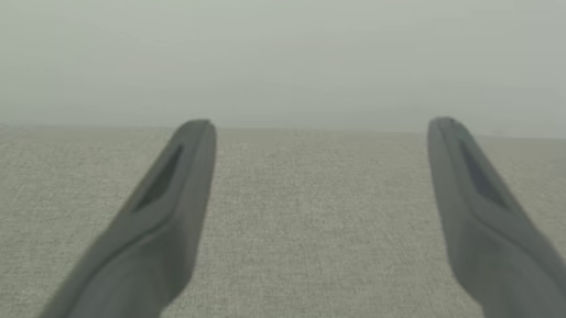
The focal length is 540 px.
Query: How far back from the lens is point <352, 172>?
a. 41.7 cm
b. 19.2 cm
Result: a. 41.7 cm
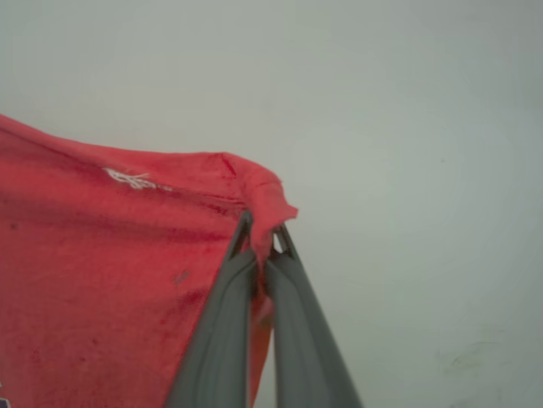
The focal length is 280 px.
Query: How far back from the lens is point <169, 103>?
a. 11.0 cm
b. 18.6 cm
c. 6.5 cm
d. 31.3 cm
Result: d. 31.3 cm
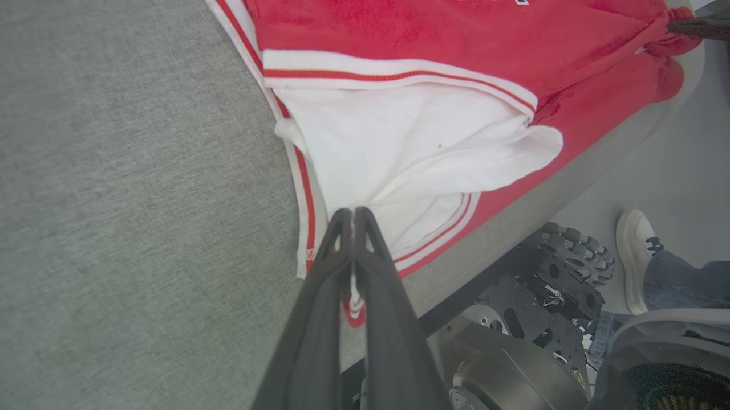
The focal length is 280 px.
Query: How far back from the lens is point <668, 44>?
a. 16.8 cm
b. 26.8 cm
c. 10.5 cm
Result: b. 26.8 cm
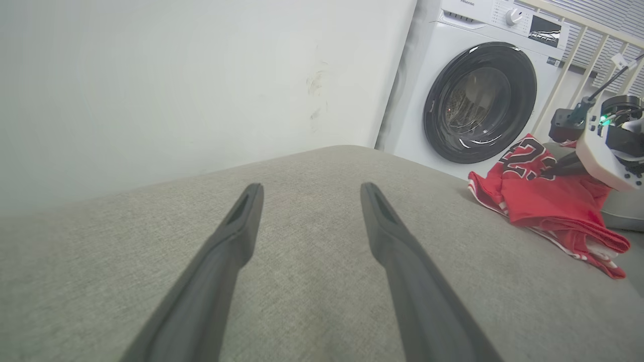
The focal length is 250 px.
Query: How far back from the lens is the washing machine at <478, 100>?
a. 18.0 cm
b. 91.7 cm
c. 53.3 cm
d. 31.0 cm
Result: b. 91.7 cm
